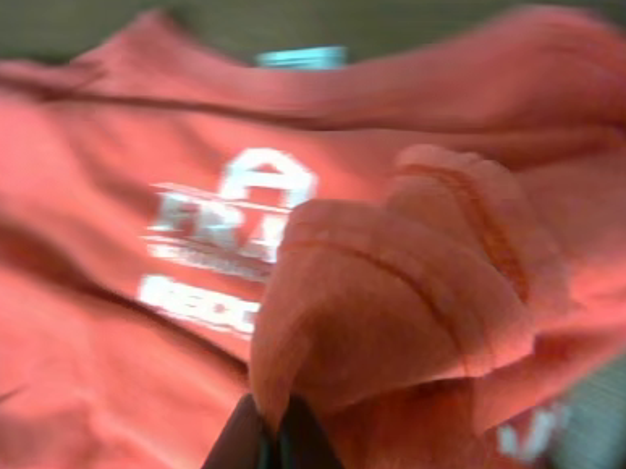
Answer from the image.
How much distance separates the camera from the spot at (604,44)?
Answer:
0.211m
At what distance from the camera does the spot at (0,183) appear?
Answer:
0.280m
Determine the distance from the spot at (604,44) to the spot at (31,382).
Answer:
0.316m
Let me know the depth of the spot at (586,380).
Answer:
0.231m
